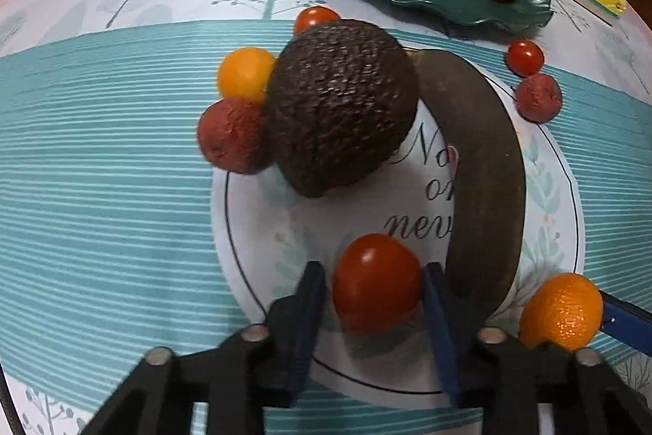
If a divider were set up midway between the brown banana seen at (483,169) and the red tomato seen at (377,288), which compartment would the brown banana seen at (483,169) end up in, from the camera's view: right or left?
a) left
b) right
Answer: b
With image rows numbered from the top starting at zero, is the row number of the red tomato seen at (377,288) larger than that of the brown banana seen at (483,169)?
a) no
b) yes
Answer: b
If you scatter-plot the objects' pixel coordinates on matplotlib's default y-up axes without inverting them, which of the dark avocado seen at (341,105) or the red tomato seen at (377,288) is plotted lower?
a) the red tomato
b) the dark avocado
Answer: b
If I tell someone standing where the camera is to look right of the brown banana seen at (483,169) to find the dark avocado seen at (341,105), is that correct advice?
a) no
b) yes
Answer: a
